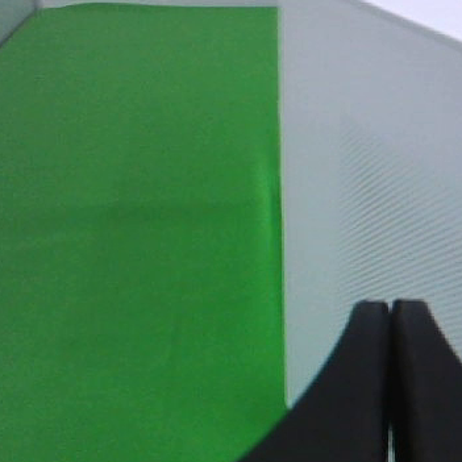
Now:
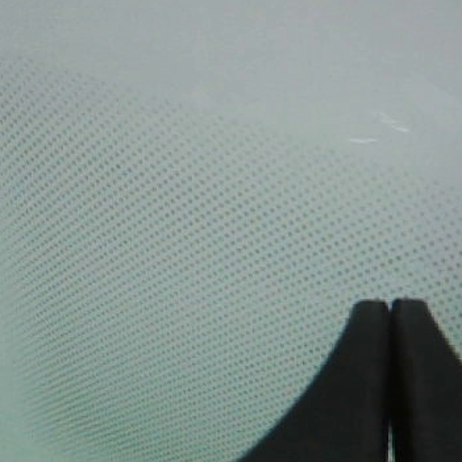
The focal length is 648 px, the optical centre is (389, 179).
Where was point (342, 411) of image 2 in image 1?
on the gripper
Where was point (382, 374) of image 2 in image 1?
on the gripper
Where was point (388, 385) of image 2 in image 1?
on the gripper
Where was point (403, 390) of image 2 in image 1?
on the gripper
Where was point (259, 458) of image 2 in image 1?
on the gripper
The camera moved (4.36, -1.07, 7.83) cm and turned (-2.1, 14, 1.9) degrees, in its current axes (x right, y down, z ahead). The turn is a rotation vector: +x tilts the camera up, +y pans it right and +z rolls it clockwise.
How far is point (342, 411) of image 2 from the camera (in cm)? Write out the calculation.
Match in image 1: it moves with the camera, so can't triangulate
Depth ≈ 8.0 cm
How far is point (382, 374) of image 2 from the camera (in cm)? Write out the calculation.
Match in image 1: it moves with the camera, so can't triangulate
Depth ≈ 9.2 cm
